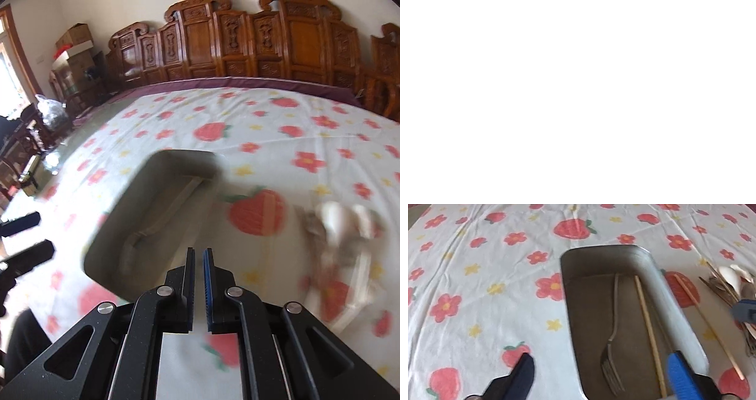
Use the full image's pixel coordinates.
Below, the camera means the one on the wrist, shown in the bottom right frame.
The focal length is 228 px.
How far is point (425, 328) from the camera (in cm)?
25.0
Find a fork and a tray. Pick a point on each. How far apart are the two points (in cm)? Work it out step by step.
Fork: at (611, 341), depth ≈ 26.6 cm
Tray: at (582, 337), depth ≈ 26.7 cm
Gap across the image ≈ 3.5 cm
Depth gap = 26.7 - 26.6 = 0.1 cm
Distance = sqrt(gap across the image^2 + depth gap^2) = sqrt(3.5^2 + 0.1^2) = 3.5 cm
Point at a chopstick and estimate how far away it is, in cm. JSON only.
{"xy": [650, 335], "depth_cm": 27.4}
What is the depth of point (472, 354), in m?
0.24
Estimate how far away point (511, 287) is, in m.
0.32
